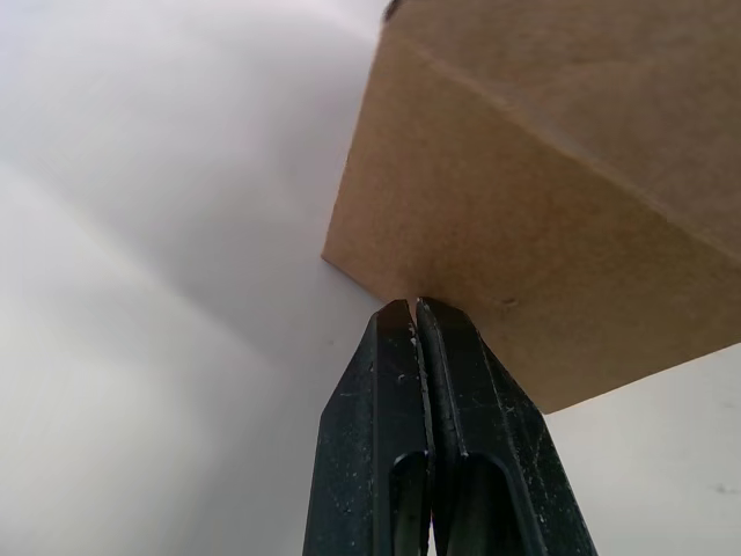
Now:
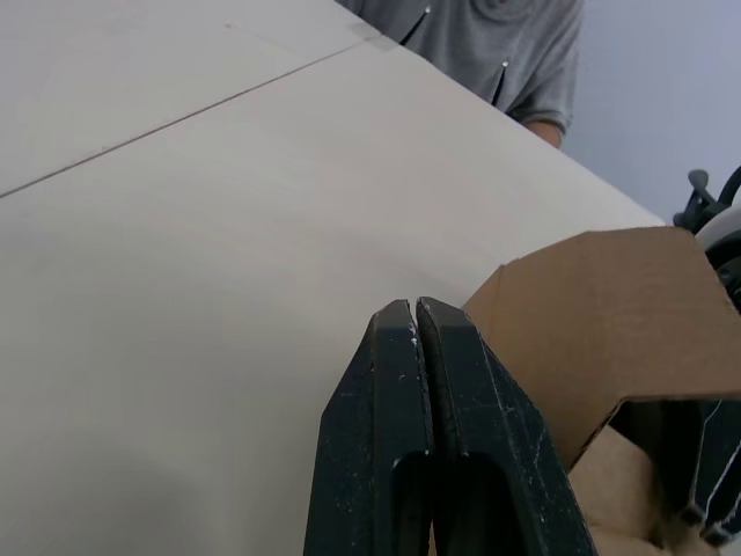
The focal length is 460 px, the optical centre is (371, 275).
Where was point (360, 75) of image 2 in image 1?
out of view
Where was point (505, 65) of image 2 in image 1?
out of view
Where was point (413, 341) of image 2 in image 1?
on the gripper
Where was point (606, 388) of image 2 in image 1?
on the gripper
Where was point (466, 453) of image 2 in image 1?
on the gripper
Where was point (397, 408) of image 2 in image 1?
on the gripper
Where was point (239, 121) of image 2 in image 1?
out of view
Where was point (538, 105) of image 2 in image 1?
out of view
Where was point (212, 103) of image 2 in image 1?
out of view
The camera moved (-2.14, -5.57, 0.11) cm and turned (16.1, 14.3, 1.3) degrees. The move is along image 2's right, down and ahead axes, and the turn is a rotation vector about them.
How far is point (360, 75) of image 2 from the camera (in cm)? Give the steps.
Match in image 1: out of view, so can't triangulate
Estimated depth ≈ 42.0 cm
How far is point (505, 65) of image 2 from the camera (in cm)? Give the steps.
Match in image 1: out of view, so can't triangulate
Estimated depth ≈ 84.6 cm
